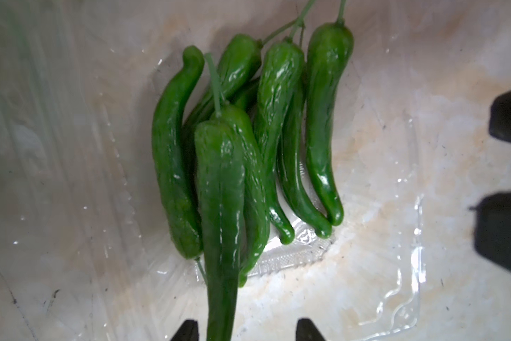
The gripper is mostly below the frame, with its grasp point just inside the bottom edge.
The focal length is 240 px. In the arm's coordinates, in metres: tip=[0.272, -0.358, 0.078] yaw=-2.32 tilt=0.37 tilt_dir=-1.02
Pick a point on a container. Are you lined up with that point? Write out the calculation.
Container: at (54, 289)
Going straight down, the gripper lands at: (240, 310)
Gap right in the picture: about -0.116 m
Gap up in the picture: about -0.011 m (as if seen from straight overhead; perspective puts the point's pixel above the landing spot)
Picture right, in the arm's axes = (cos(yaw), sin(yaw)) = (cos(-2.32), sin(-2.32)) = (-0.681, -0.732)
Picture up, in the arm's axes = (-sin(yaw), cos(yaw)) = (0.732, -0.681)
Move = gap right * picture right + gap up * picture up = -0.116 * (-0.681, -0.732) + (-0.011) * (0.732, -0.681) = (0.071, 0.092) m
Goal = tip + move = (0.272, -0.358) + (0.071, 0.092) = (0.343, -0.266) m
Length of the move = sqrt(0.071^2 + 0.092^2) = 0.116 m
Lined up (within 0.02 m)? 0.116 >= 0.02, so no
